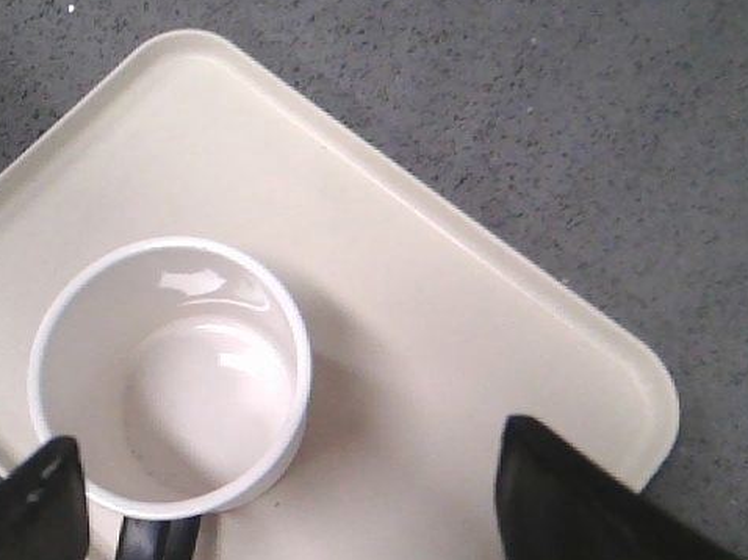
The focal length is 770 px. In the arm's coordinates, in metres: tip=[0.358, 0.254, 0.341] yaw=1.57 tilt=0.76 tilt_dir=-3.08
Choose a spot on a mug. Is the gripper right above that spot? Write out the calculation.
Mug: pixel (169, 362)
Going straight down, the gripper lands at: (336, 558)
Error right in the image ≈ -0.071 m
Error up in the image ≈ 0.084 m
Image right, in the arm's axes = (cos(yaw), sin(yaw)) = (cos(1.57), sin(1.57)) = (0.001, 1.000)
Image up, in the arm's axes = (-sin(yaw), cos(yaw)) = (-1.000, 0.001)
Move = error right * image right + error up * image up = -0.071 * (0.001, 1.000) + 0.084 * (-1.000, 0.001) = (-0.084, -0.071) m
Target = tip + move = (0.358, 0.254) + (-0.084, -0.071) = (0.274, 0.183) m
Distance to move = sqrt((-0.084)^2 + (-0.071)^2) = 0.110 m
Lined up (within 0.02 m)? 0.110 >= 0.02, so no
